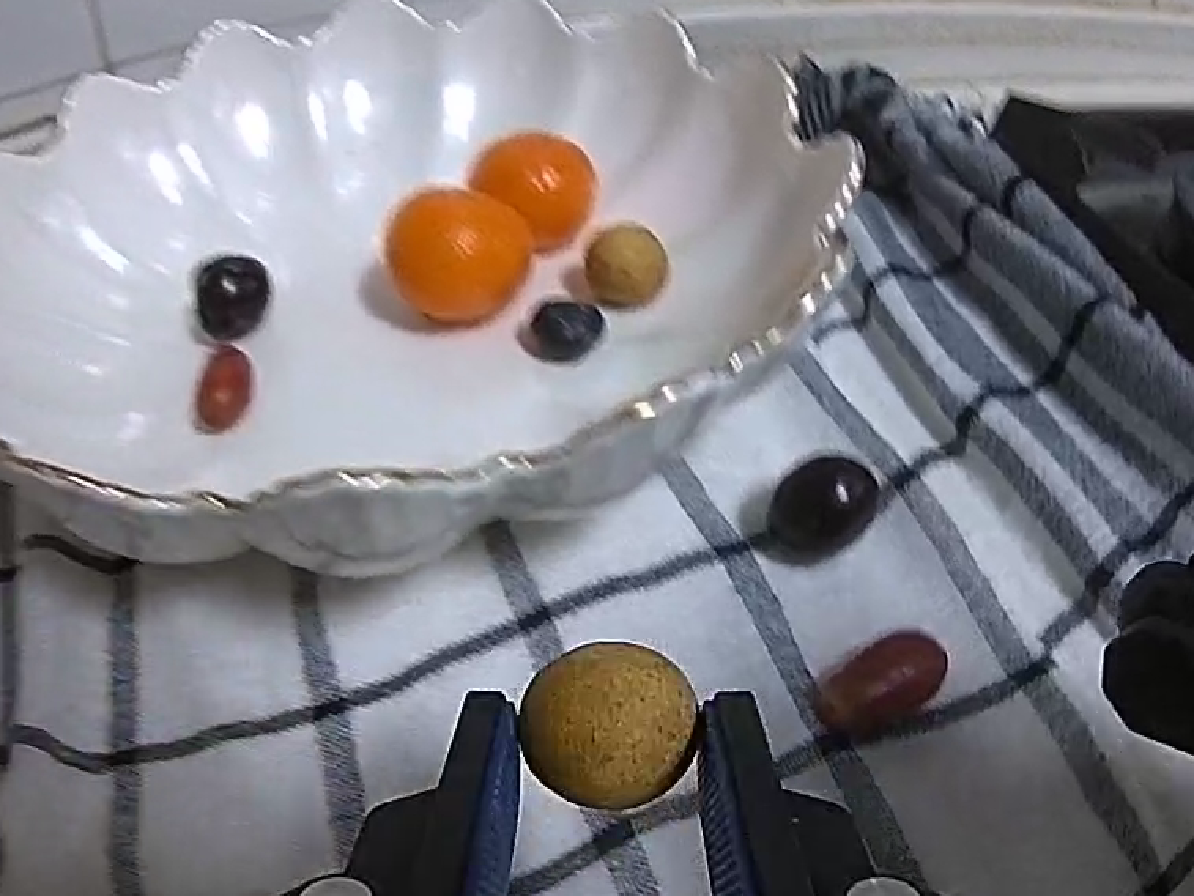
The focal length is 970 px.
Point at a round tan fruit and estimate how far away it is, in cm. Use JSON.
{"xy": [610, 725], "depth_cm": 11.4}
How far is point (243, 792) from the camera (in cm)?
19.7
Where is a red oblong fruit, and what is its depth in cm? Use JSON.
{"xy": [882, 679], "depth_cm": 20.6}
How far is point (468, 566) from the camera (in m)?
0.245
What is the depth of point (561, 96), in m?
0.364
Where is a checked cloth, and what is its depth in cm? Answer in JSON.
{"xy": [211, 835], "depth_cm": 18.9}
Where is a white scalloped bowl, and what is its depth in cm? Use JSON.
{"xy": [114, 205], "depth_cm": 30.7}
